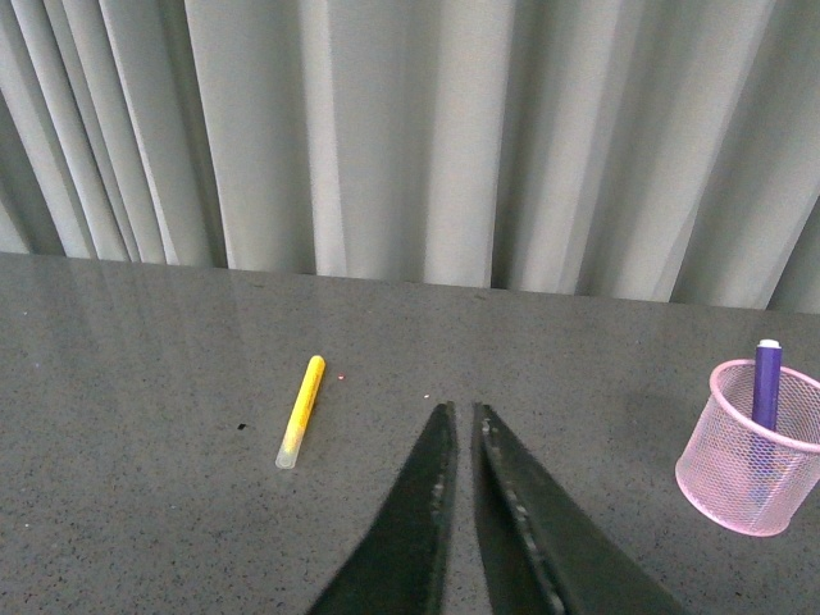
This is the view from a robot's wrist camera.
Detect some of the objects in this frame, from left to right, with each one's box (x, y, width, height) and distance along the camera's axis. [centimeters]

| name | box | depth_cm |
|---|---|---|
| white curtain | [0, 0, 820, 313] | 59.0 |
| yellow marker | [275, 355, 50, 114] | 43.0 |
| pink mesh cup | [675, 360, 145, 177] | 34.6 |
| purple marker | [752, 340, 30, 90] | 36.4 |

